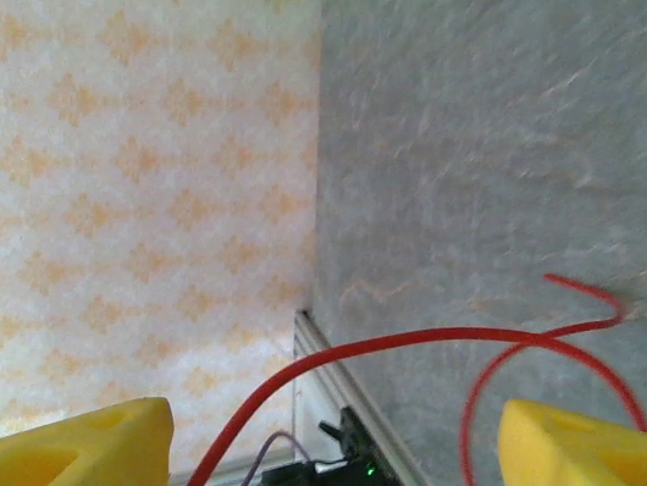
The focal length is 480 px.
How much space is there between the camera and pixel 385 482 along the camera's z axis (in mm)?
480

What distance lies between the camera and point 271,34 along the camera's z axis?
1.997 feet

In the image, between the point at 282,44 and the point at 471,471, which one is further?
the point at 282,44

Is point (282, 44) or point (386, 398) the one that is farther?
point (282, 44)

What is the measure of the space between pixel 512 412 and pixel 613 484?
0.026 metres

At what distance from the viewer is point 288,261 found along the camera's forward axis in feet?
2.398

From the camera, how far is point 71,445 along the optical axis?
72mm

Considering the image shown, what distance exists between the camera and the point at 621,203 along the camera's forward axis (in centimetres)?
21.9

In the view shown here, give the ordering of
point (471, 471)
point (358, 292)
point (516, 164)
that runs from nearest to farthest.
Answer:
point (516, 164) → point (471, 471) → point (358, 292)

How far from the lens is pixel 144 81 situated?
578 mm

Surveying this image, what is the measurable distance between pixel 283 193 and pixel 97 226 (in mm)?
249

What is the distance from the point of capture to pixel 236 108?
0.626 meters

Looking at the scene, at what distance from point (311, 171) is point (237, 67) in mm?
173

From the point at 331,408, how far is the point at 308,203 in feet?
0.953

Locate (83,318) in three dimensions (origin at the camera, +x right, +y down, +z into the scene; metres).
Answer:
(-0.323, 0.101, 0.647)

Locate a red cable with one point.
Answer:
(429,336)

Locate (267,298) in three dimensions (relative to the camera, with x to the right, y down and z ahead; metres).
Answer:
(-0.085, 0.085, 0.739)

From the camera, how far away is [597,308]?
237 millimetres
